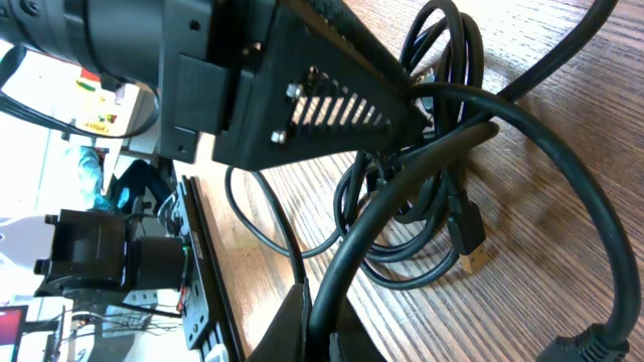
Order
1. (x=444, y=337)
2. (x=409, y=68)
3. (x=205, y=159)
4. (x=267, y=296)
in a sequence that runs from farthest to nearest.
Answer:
1. (x=205, y=159)
2. (x=267, y=296)
3. (x=409, y=68)
4. (x=444, y=337)

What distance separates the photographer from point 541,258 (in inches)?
5.76

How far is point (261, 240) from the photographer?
33.0 centimetres

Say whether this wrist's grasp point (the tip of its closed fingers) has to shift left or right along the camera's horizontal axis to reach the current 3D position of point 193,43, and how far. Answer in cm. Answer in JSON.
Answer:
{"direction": "left", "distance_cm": 3.6}

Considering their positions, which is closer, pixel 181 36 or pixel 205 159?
pixel 181 36

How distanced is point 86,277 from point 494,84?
14.29 inches

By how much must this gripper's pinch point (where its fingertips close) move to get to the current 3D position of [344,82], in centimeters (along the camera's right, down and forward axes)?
(1.0, -7.1, 2.6)

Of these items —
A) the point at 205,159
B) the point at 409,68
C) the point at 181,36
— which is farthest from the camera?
the point at 205,159

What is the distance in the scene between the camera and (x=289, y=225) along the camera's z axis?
0.958ft

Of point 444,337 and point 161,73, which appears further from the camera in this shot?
point 444,337

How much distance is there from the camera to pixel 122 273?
331mm

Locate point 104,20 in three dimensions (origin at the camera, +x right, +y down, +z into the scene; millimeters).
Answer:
(-74, -55, 111)

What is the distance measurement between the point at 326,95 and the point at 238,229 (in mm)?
277

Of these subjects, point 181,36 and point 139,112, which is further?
point 139,112

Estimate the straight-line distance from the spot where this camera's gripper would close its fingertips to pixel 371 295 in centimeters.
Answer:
13.2

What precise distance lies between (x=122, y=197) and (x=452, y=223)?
2.482 m

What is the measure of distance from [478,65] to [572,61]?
46mm

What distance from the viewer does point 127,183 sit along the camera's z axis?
2.180m

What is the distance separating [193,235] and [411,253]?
31.0 cm

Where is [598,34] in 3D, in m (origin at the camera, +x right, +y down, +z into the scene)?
(0.124, -0.064, 0.143)

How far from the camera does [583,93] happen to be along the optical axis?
5.68 inches

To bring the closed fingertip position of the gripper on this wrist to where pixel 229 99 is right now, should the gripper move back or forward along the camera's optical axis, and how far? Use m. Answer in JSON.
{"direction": "forward", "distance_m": 0.017}

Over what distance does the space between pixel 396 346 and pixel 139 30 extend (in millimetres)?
204

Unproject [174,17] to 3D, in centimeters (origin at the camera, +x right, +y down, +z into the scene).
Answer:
(-4.0, -4.5, 8.9)

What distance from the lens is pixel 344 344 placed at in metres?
0.060

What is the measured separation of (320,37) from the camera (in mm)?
107

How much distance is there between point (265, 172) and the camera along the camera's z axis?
344mm
